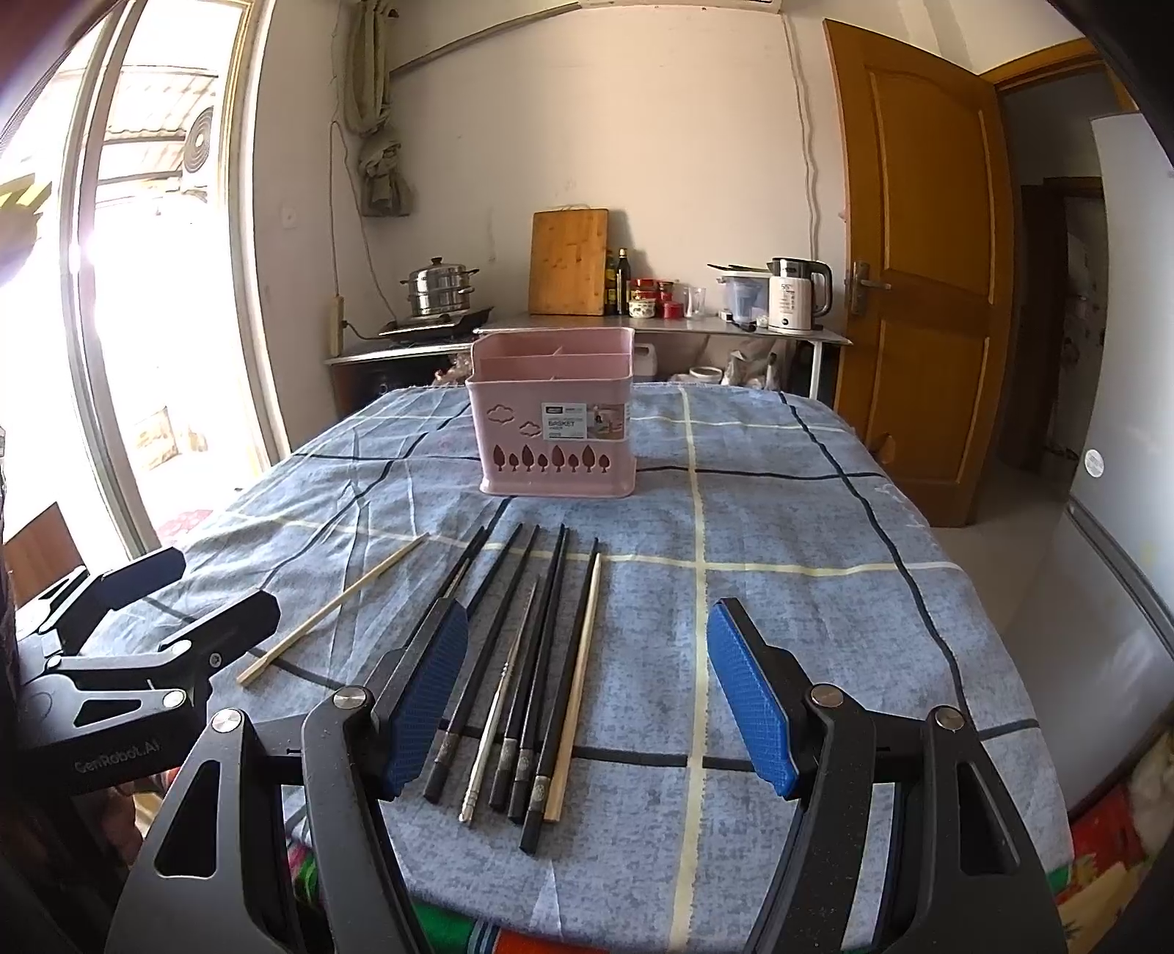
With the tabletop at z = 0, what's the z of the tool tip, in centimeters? 10.3 centimetres
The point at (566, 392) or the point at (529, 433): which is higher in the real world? The point at (566, 392)
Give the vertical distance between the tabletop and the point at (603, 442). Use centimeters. 4.7 centimetres
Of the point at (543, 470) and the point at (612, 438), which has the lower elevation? The point at (543, 470)
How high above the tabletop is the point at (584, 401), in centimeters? 8.5 centimetres
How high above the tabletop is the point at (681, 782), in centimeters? 0.0 centimetres
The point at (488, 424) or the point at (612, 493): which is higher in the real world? The point at (488, 424)
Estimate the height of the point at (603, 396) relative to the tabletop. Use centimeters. 8.9 centimetres
